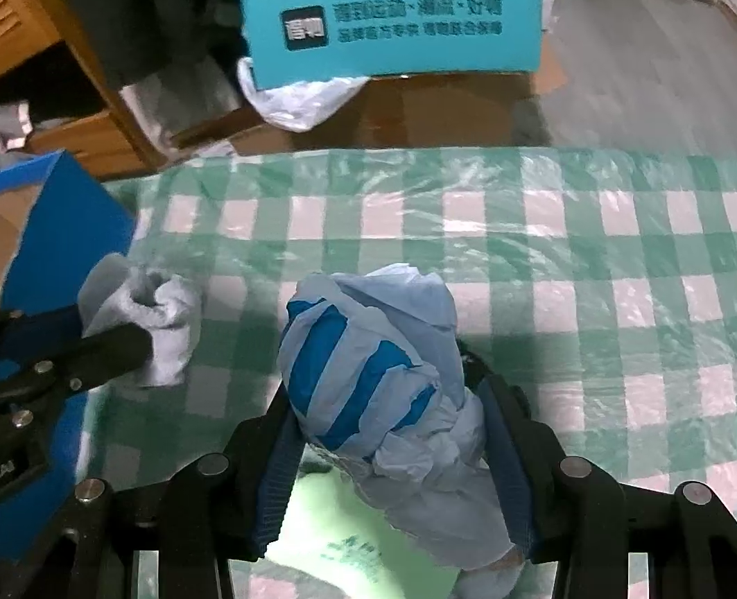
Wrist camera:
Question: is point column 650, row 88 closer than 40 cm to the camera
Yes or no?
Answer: No.

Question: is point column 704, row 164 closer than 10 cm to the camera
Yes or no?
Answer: No.

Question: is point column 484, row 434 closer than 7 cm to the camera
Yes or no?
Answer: No.

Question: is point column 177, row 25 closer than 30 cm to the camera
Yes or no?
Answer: No.

